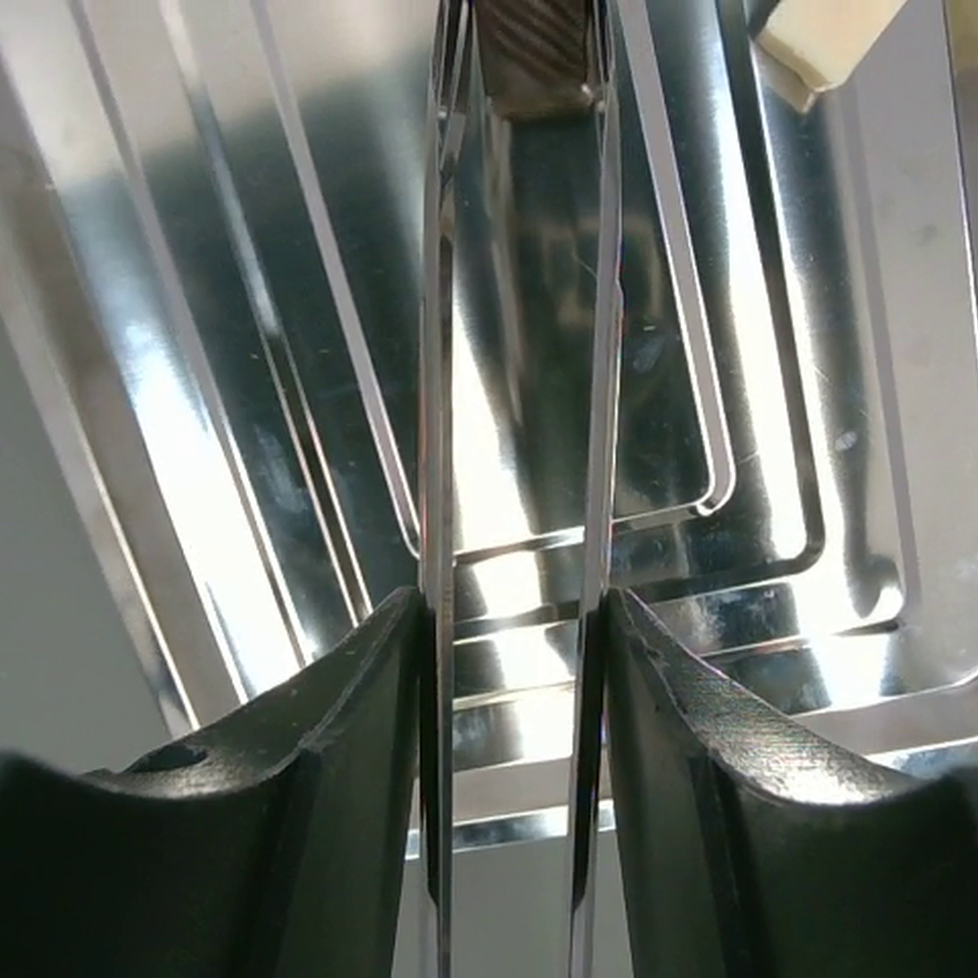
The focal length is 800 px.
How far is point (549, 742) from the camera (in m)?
0.236
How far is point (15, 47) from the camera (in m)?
0.195
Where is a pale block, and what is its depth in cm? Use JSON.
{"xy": [824, 35], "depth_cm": 16.5}
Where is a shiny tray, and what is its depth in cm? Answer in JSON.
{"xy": [940, 510], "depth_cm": 20.8}
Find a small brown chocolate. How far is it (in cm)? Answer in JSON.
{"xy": [534, 45], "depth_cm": 18.0}
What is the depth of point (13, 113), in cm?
19.8
